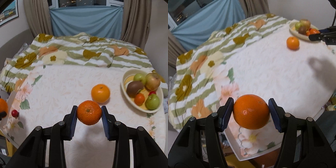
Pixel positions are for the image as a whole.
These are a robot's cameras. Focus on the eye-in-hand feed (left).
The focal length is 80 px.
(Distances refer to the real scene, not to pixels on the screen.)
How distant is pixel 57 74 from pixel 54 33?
150.8cm

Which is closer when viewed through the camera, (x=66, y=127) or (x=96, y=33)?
(x=66, y=127)

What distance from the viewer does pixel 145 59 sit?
665mm

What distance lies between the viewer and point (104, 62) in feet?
1.898

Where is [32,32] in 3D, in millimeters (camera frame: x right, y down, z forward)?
(-1082, -1058, 1106)

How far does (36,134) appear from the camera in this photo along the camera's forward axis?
5.2 centimetres

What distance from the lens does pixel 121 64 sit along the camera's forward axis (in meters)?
0.656

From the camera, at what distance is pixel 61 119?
21.7 centimetres

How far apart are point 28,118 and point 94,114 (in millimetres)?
260

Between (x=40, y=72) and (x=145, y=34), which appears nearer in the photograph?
(x=40, y=72)

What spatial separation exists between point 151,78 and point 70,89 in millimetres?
305

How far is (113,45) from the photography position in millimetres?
793

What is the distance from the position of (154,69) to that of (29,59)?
5.346ft

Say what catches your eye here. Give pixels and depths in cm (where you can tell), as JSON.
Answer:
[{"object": "small red fruit", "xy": [15, 113]}, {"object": "pale flowered tablecloth", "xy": [57, 90], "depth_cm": 28.4}, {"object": "cream bowl", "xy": [122, 82], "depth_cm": 25.0}, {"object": "striped floral blanket", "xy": [88, 55], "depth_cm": 69.5}, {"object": "dimpled mandarin", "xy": [89, 112], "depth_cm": 9.7}, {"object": "reddish apple", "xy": [152, 81], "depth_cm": 20.6}]

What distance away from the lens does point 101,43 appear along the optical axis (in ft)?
2.961

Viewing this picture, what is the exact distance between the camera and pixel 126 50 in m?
0.757

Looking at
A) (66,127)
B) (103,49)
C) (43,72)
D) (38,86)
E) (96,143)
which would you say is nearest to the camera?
(66,127)

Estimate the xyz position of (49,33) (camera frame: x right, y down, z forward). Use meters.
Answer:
(-0.670, -0.970, 1.201)
